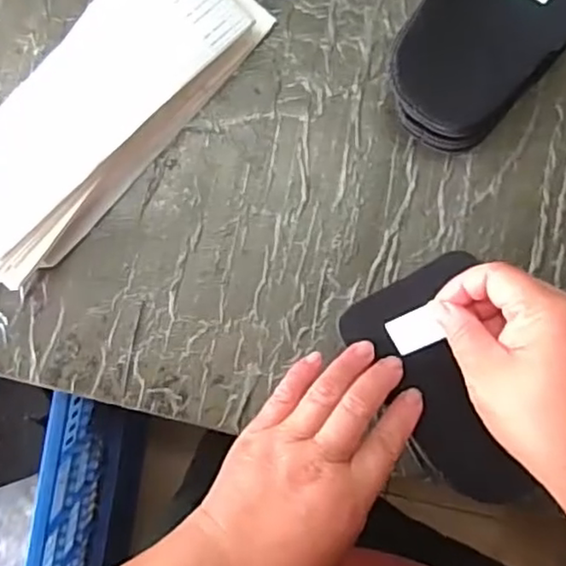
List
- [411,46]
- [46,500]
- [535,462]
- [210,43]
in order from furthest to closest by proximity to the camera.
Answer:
[46,500], [210,43], [411,46], [535,462]

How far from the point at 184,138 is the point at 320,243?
0.13m

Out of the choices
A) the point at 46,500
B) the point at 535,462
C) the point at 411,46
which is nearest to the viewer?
the point at 535,462

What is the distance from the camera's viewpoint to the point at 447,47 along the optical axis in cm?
40.6

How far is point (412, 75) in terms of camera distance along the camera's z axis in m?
0.40

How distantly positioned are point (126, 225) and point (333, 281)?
0.16 meters

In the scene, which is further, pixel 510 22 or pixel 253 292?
pixel 253 292

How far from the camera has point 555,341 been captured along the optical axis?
0.33 meters

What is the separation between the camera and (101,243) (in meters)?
0.48

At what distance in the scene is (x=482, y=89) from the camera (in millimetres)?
413

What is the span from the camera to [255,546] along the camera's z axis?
0.35 meters

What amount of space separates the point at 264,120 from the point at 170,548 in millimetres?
300

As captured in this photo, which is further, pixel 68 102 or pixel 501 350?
pixel 68 102

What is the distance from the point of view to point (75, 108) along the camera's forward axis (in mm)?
451

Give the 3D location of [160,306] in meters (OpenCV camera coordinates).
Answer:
(-0.095, 0.017, 0.482)

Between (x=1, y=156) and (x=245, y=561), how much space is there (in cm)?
32.1

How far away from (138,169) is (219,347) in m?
0.15

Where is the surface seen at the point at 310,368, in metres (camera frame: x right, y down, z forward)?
(0.014, 0.049, 0.393)

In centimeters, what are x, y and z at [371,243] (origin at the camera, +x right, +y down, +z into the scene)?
(6.4, -3.1, 48.4)

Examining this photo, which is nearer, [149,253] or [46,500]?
[149,253]

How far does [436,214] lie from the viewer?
484 millimetres

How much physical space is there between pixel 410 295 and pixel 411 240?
96mm

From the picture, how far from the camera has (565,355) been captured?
32.6 cm
